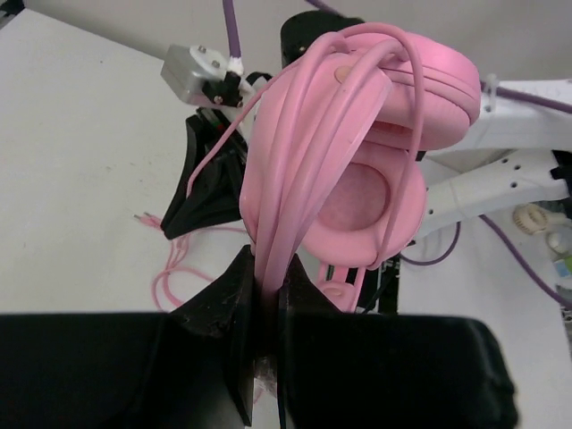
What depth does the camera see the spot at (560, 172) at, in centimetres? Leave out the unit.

37.7

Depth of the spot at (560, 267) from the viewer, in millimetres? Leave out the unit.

768

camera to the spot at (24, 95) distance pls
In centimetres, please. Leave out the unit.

59.6

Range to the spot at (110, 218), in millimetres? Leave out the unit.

539

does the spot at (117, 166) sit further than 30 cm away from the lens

yes

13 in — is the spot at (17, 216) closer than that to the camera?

no

